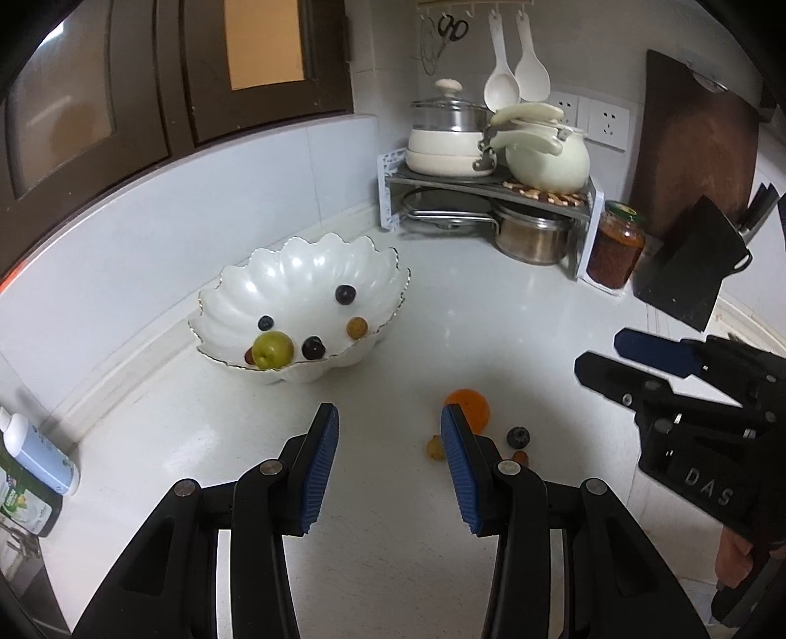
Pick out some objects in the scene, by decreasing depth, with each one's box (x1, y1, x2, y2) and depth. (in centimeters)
- stainless steel pot: [402, 189, 573, 265]; 46.0 cm
- white scalloped bowl: [189, 233, 410, 383]; 41.0 cm
- dark blueberry: [335, 285, 357, 305]; 40.9 cm
- glass jar: [587, 201, 645, 290]; 37.1 cm
- cream ceramic pot: [490, 103, 590, 194]; 36.8 cm
- dark blueberry: [302, 336, 326, 360]; 33.4 cm
- green apple: [252, 331, 294, 370]; 30.6 cm
- orange fruit: [445, 389, 490, 434]; 25.9 cm
- dark blueberry: [506, 427, 530, 449]; 25.0 cm

